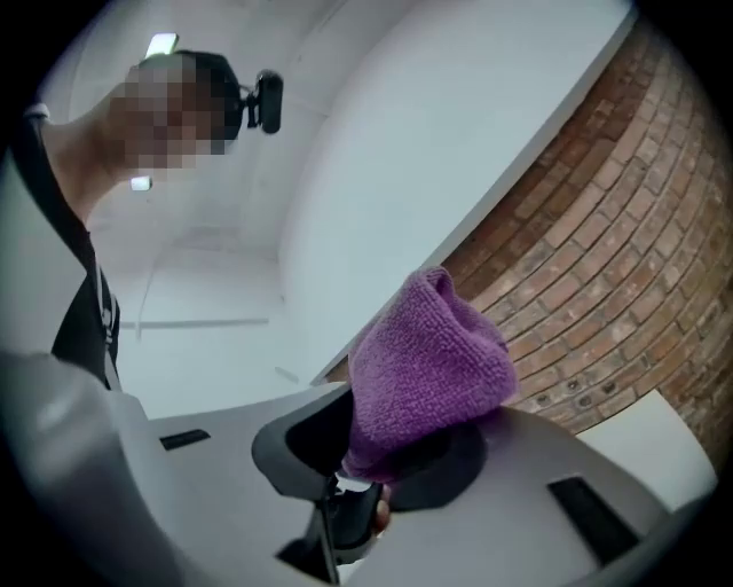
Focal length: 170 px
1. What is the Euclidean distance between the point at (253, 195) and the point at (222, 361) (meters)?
That's roughly 1.570 meters.
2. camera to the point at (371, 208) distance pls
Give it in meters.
The camera is 0.654 meters from the point at (371, 208).
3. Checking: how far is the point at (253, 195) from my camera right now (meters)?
Around 1.386 meters.
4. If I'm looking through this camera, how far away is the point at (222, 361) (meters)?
Estimated at 1.092 meters.
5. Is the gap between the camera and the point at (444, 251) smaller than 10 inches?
No
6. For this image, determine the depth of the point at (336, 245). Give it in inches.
Roughly 34.2 inches from the viewpoint.
